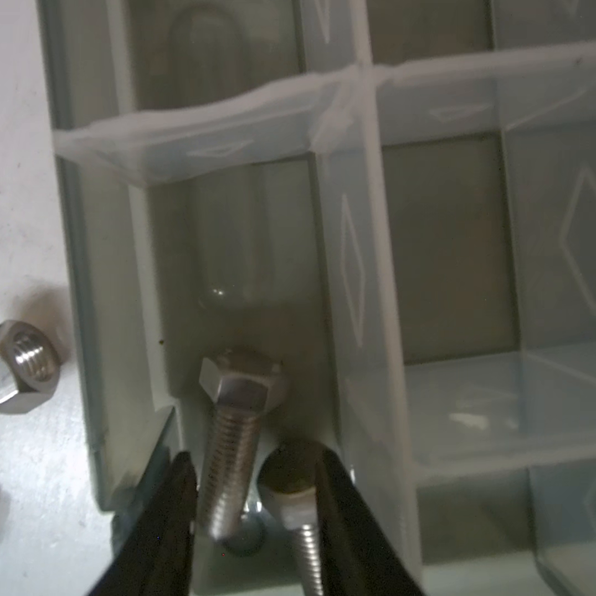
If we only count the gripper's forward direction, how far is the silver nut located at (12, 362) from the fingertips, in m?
That'd be 0.022 metres.
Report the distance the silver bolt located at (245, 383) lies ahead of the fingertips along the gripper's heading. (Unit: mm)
I'd say 17 millimetres.
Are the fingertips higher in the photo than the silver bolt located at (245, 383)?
No.
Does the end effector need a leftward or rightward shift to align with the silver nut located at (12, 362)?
Left for the silver nut located at (12, 362).
